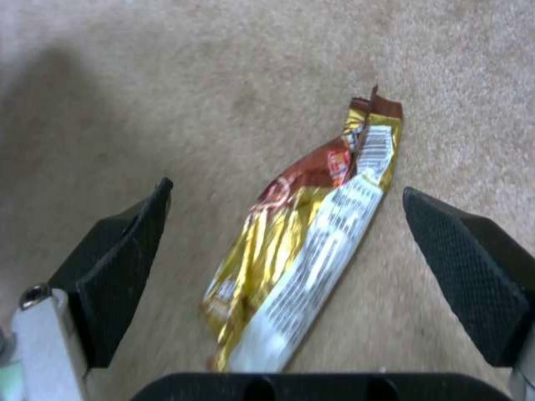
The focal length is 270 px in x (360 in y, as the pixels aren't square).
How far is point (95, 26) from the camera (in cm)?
30.7
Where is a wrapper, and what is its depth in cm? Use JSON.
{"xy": [305, 226], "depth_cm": 18.2}
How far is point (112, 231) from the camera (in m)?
0.084
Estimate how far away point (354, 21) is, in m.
0.252
